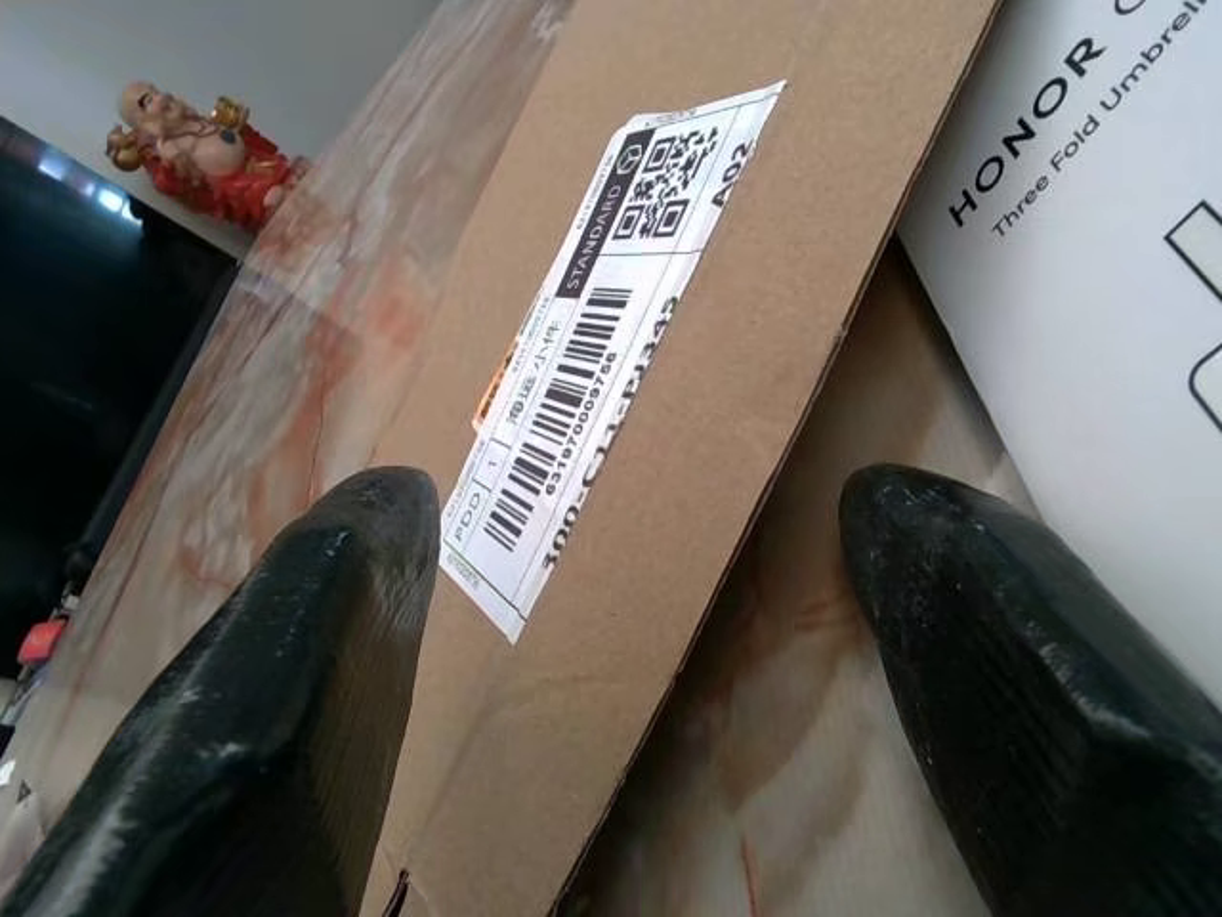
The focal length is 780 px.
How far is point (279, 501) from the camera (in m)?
0.318
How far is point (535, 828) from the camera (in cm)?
10.5
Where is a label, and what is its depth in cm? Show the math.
Pixel: (590, 344)
Edges: (466, 595), (697, 108)
Apparent size = sqrt((697 - 466)**2 + (595 - 108)**2) = 539 px
Actual size ~ 10.6 cm
Distance from the camera = focal length * actual size / apparent size = 780 * 10.6 / 539 = 15.3 cm
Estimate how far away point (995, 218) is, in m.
0.101
